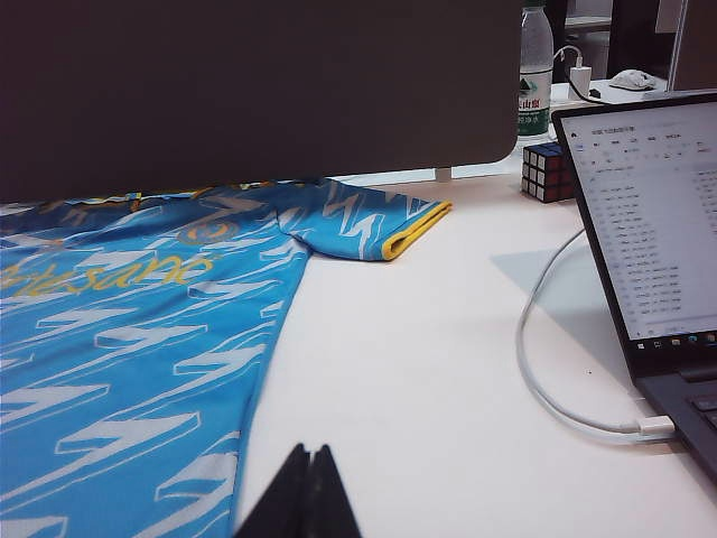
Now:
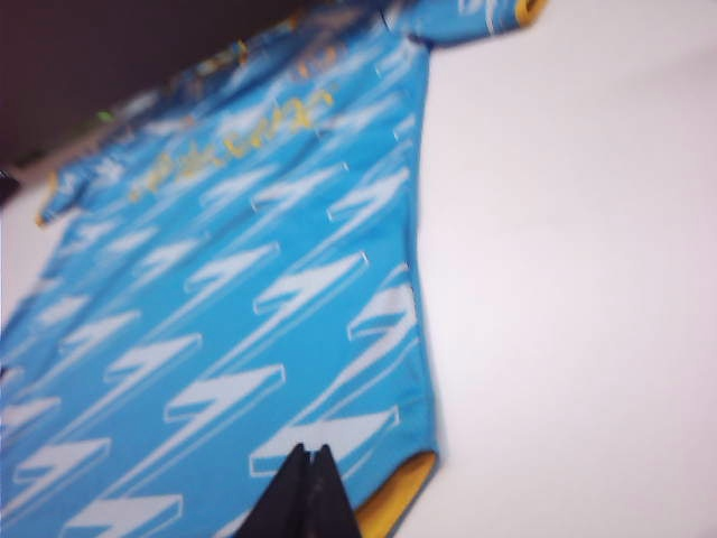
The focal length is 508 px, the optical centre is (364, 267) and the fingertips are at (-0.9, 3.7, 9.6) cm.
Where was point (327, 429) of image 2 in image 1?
out of view
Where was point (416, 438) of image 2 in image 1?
out of view
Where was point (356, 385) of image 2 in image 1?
out of view
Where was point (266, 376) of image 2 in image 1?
[41, 527]
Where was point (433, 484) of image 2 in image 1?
out of view
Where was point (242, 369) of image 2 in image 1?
[16, 514]
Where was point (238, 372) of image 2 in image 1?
[9, 517]
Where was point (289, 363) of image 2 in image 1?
[77, 517]
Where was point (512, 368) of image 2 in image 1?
out of view
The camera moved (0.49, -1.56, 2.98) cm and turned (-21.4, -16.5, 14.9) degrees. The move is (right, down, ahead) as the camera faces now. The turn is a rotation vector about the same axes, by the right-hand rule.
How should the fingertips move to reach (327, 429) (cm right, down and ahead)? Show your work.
Same point in image 1: out of view, so can't triangulate
Depth by eye ≈ 27.1 cm
Right of the camera = (x - centre x) × depth / focal length = (327 - 364) × 27.1 / 508 = -2.0 cm
Down from the camera = (y - centre y) × depth / focal length = (429 - 267) × 27.1 / 508 = 8.6 cm
Offset = (right, down, depth) - fingertips = (-2.0, 8.6, 27.1) - (-0.9, 3.7, 9.6) = (-1.1, 4.9, 17.5) cm
Between the fingers? no
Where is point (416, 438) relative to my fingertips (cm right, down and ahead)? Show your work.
Same point in image 1: out of view, so can't triangulate
Depth by eye ≈ 23.8 cm
Right of the camera = (x - centre x) × depth / focal length = (416 - 364) × 23.8 / 508 = 2.4 cm
Down from the camera = (y - centre y) × depth / focal length = (438 - 267) × 23.8 / 508 = 8.0 cm
Offset = (right, down, depth) - fingertips = (2.4, 8.0, 23.8) - (-0.9, 3.7, 9.6) = (3.3, 4.3, 14.2) cm
Between the fingers? no
